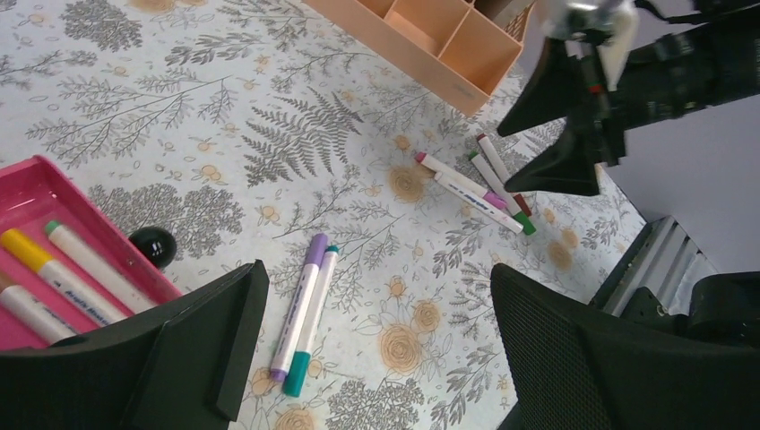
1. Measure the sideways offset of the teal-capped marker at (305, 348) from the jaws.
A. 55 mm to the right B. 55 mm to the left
B. 55 mm to the left
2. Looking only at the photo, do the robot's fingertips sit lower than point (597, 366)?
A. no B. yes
A. no
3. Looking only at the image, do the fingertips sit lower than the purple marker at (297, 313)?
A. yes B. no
B. no
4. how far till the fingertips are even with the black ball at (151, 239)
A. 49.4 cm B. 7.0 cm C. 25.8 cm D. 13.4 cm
B. 7.0 cm
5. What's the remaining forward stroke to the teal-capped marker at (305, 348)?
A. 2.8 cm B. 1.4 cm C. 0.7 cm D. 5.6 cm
A. 2.8 cm
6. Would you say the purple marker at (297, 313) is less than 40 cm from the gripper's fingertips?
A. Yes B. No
A. Yes
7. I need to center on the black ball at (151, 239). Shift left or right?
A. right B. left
B. left
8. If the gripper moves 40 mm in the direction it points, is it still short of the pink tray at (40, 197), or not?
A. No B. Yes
B. Yes
